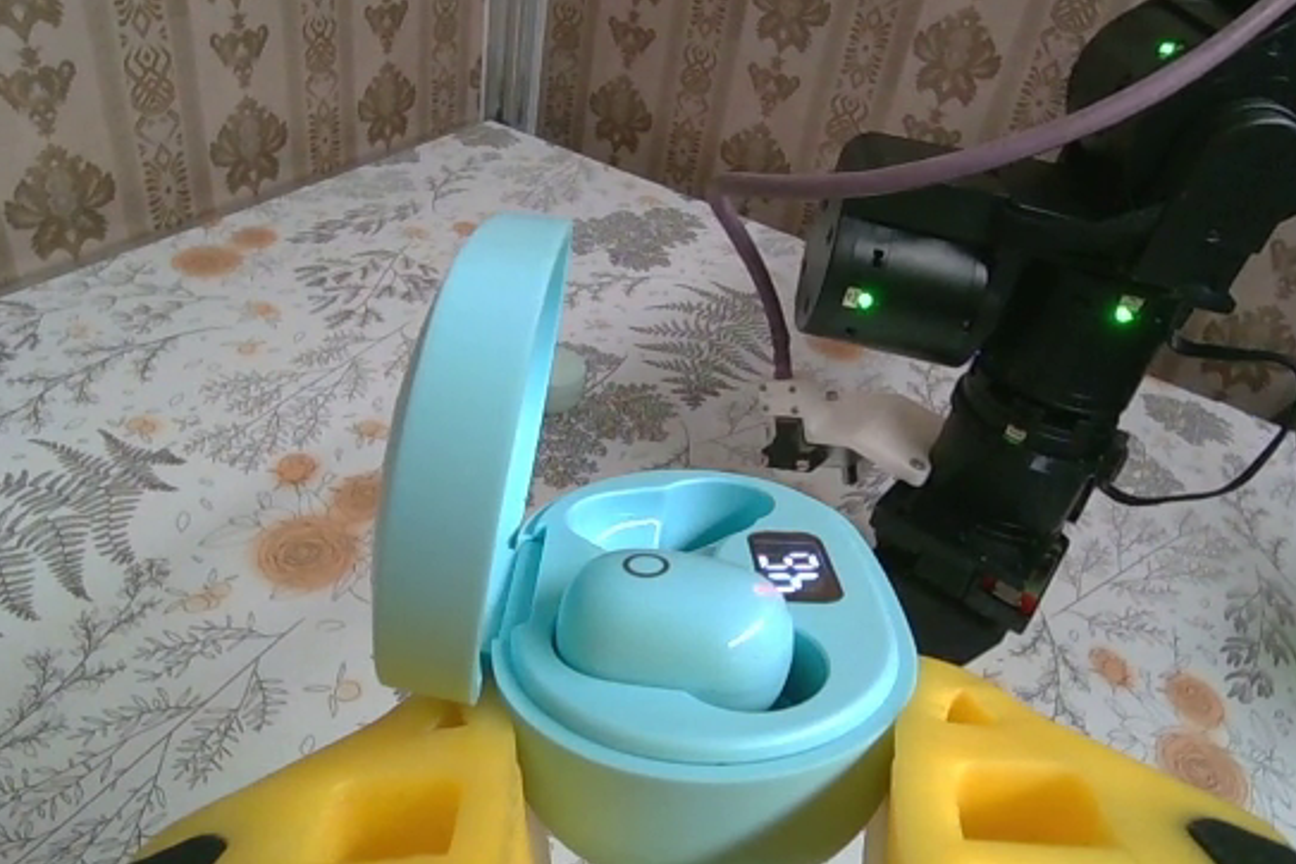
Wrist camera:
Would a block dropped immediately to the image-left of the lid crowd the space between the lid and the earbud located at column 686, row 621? no
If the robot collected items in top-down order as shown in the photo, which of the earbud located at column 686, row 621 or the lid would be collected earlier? the lid
